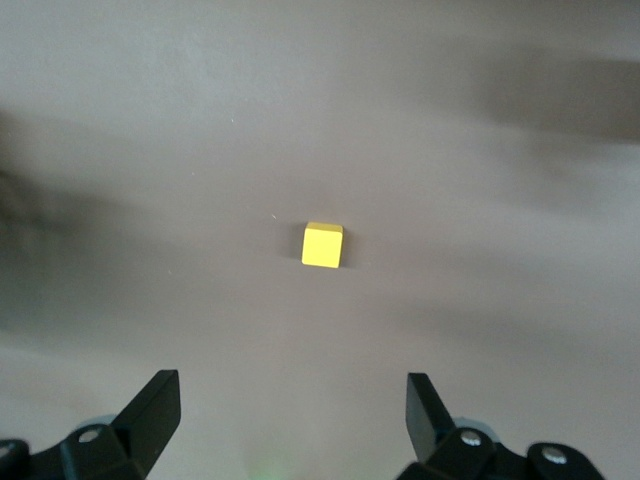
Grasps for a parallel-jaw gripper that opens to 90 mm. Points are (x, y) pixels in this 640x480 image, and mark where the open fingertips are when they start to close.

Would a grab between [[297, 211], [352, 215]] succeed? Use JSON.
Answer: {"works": false, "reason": "misses"}

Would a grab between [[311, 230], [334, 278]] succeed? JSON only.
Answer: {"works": false, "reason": "finger_hits_object"}

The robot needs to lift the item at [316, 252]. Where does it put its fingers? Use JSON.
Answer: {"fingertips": [[299, 239], [348, 245]]}

